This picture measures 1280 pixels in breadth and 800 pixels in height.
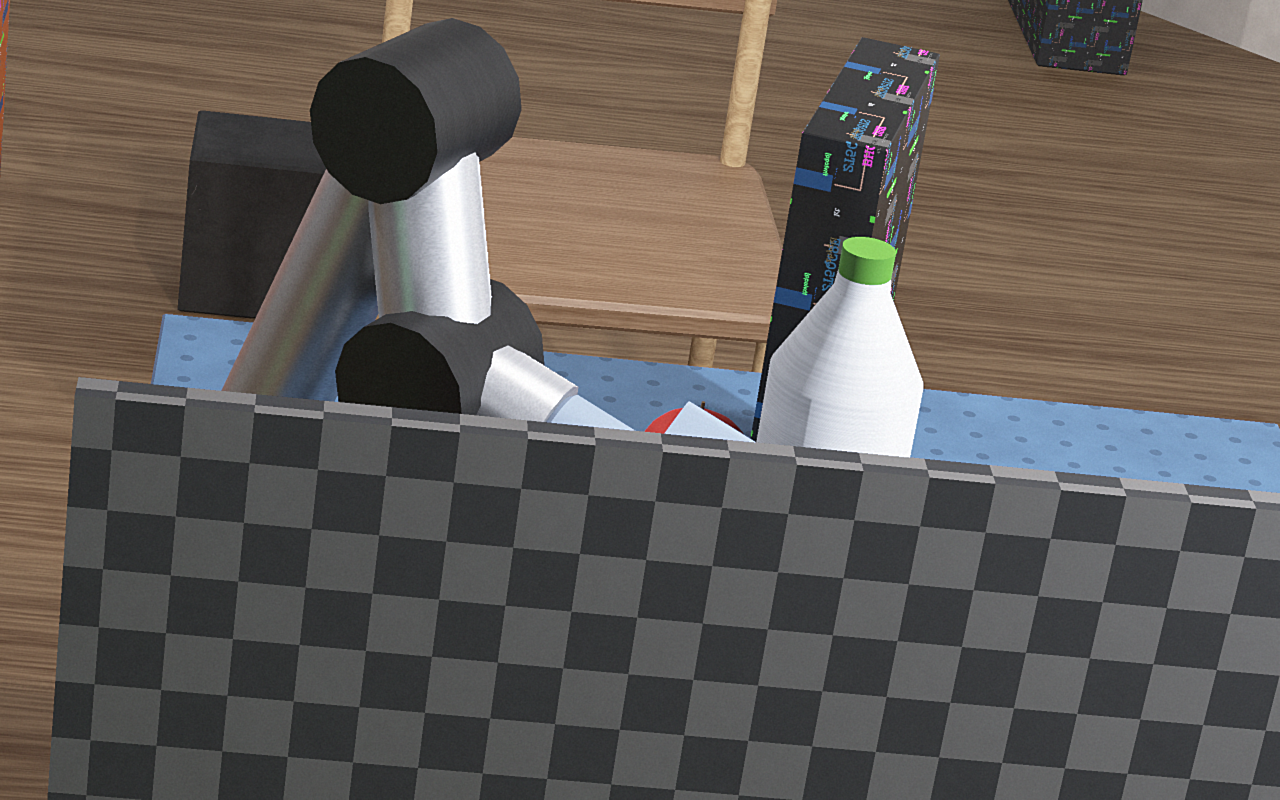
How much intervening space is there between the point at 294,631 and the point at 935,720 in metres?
0.33

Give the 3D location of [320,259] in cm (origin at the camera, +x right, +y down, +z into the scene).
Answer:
(-17.7, -7.8, 183.7)

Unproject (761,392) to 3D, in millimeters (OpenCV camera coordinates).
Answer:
(76, -5, 2077)

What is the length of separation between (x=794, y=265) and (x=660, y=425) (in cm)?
18.9

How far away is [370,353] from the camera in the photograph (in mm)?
1792

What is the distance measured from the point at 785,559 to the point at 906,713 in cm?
11.3

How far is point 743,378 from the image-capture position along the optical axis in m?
2.41

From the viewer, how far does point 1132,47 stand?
17.781 feet

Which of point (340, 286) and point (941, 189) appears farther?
point (941, 189)

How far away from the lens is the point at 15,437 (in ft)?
12.52

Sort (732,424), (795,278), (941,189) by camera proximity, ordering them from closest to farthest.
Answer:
(795,278), (732,424), (941,189)

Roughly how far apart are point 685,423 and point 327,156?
24.2 cm

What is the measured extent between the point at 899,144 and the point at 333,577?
56.0cm

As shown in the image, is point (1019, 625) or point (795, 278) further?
point (795, 278)

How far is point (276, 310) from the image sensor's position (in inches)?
73.51

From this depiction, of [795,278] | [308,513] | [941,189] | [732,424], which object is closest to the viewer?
[308,513]

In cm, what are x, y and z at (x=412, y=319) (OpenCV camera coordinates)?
(-12.2, -4.3, 178.5)

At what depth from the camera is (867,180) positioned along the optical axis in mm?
2003

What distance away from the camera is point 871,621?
1.68 metres

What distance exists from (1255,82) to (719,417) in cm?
349.9

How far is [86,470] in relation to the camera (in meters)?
1.62

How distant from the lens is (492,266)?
3.30 meters
